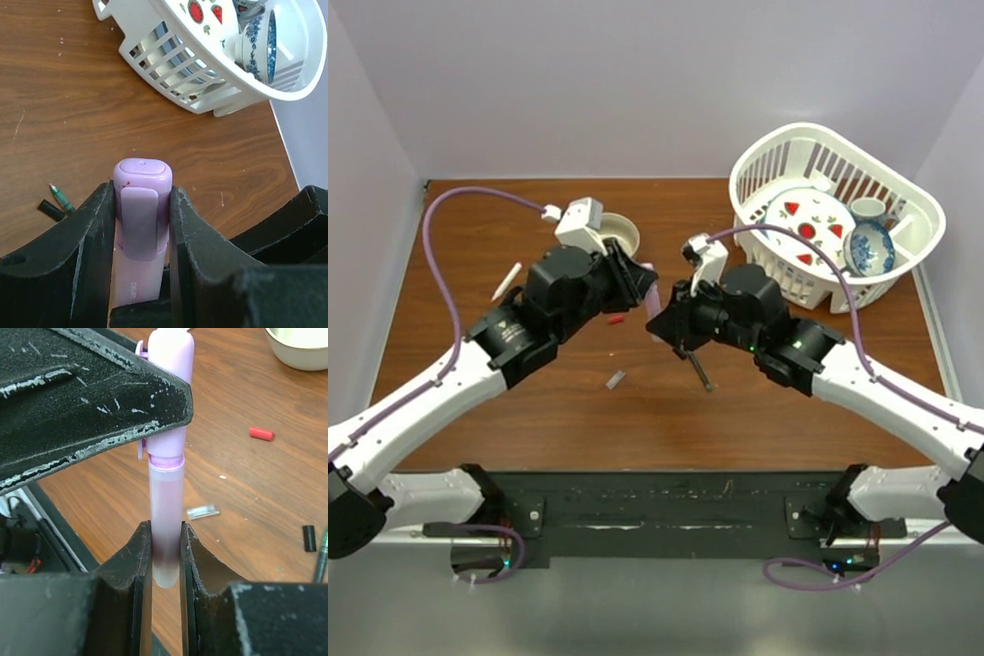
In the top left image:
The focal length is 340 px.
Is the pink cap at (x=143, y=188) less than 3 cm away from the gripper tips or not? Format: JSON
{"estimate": true}
